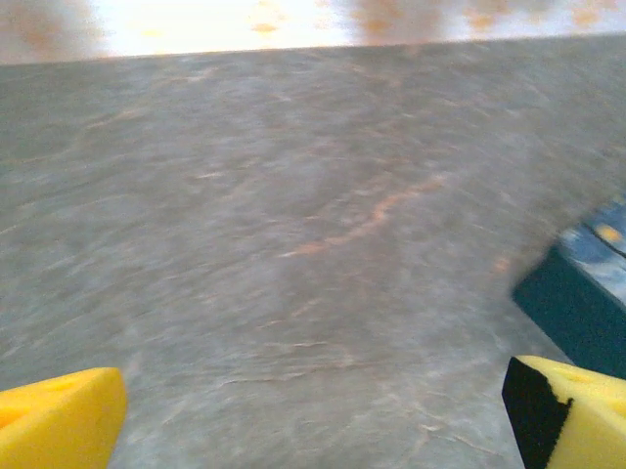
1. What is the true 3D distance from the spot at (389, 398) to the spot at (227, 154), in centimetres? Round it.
Roughly 27 cm.
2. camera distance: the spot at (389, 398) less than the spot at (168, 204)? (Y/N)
Y.
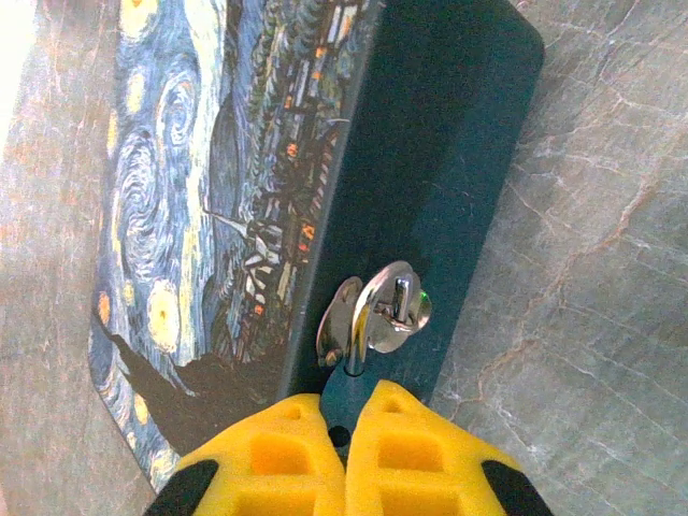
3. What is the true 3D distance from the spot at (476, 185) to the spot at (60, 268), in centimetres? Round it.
Roughly 41 cm.
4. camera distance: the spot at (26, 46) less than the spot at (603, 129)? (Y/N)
N.
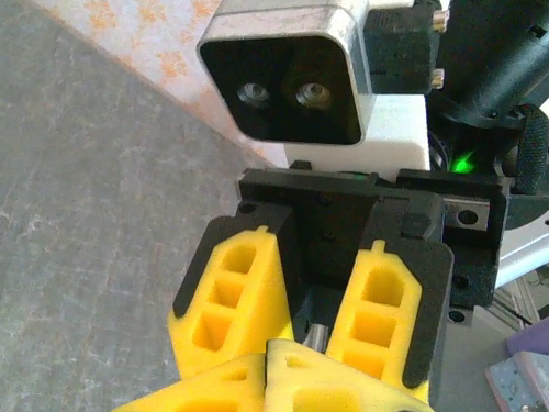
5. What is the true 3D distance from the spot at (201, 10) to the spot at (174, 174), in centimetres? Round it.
Roughly 27 cm.
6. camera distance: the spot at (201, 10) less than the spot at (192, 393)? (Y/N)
N.
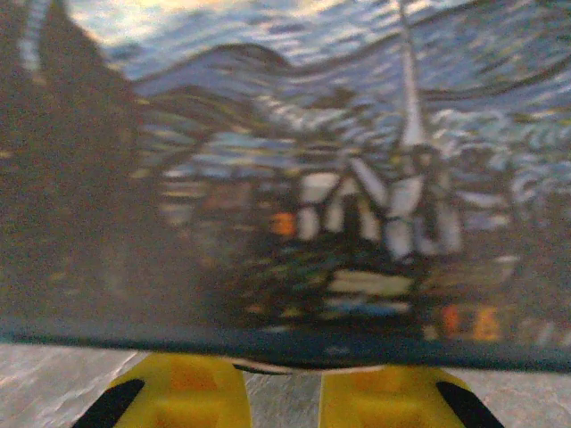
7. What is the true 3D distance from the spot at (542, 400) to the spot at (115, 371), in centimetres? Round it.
Roughly 14 cm.
